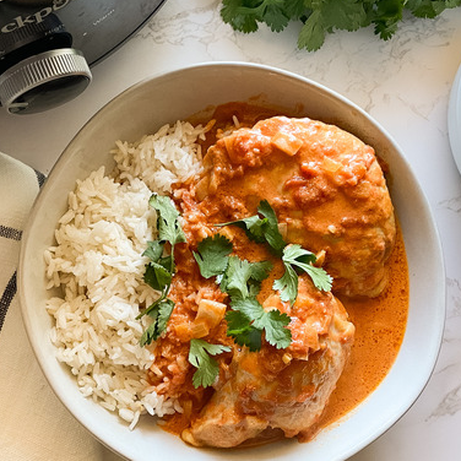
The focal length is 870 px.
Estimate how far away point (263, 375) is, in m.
0.44
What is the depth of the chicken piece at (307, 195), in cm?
45.4
